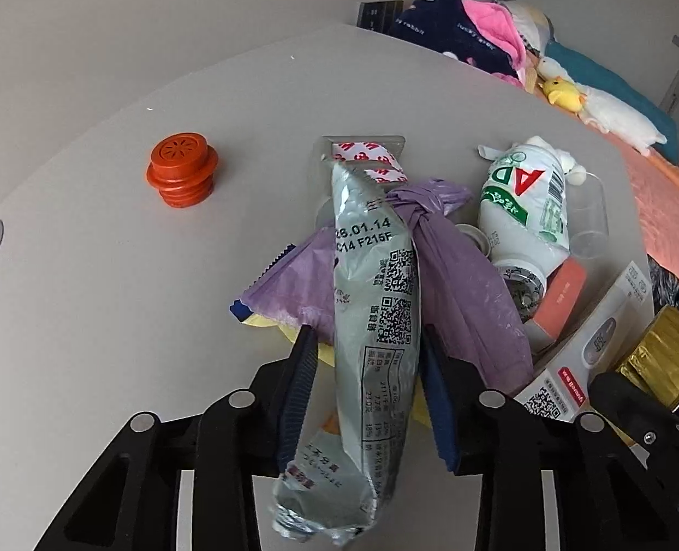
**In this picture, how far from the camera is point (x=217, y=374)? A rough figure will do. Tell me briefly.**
Looks like 13 centimeters.

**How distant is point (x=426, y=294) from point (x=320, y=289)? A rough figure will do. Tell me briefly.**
Approximately 4 centimeters.

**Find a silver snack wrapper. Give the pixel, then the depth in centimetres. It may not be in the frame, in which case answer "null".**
(x=373, y=296), 10 centimeters

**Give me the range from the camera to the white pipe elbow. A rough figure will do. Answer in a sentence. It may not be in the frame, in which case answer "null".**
null

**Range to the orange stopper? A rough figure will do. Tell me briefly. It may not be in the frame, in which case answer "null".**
About 16 centimeters.

